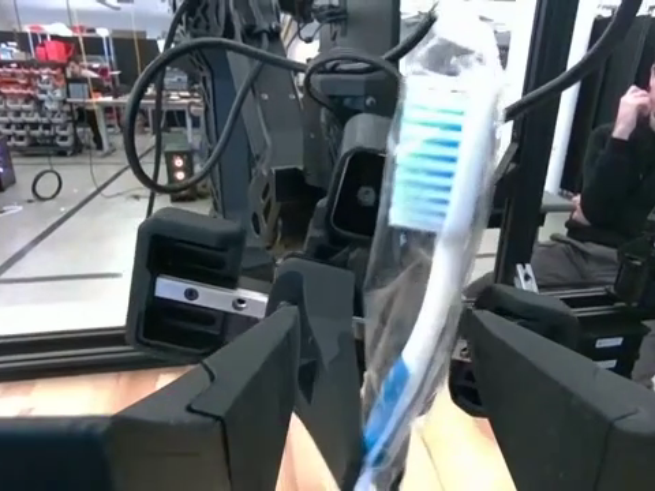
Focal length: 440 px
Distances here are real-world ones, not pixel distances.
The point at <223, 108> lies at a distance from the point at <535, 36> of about 34.3 centimetres.
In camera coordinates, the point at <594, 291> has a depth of 74.8 centimetres.
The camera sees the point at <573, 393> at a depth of 6.4 centimetres.
